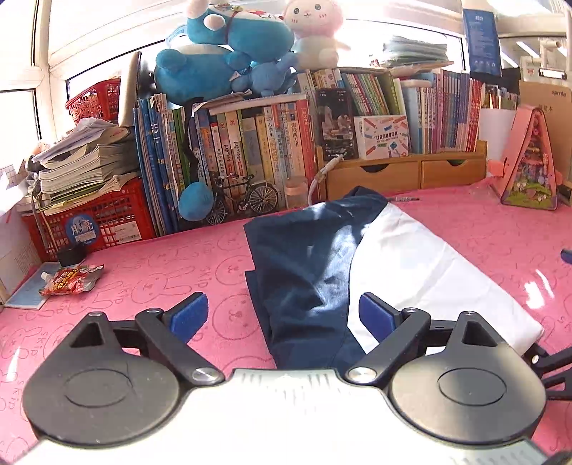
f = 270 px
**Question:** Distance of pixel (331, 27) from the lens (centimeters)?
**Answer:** 48.8

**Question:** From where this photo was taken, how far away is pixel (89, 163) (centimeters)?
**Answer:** 38.5

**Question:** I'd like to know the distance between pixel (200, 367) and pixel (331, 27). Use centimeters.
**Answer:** 68.4

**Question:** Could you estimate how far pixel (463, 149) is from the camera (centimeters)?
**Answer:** 59.6

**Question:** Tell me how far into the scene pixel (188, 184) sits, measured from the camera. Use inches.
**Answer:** 20.5

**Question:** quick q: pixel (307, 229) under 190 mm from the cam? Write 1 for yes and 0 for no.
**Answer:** 0

